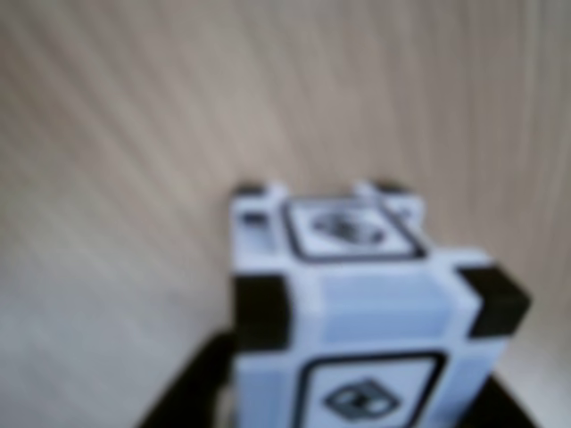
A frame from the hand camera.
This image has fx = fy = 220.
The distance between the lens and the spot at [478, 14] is 60 mm.
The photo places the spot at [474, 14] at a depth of 60 mm.
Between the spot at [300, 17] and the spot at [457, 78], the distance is 51 mm.
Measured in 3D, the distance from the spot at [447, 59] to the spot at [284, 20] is 50 mm.
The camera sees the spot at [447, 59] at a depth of 65 mm.
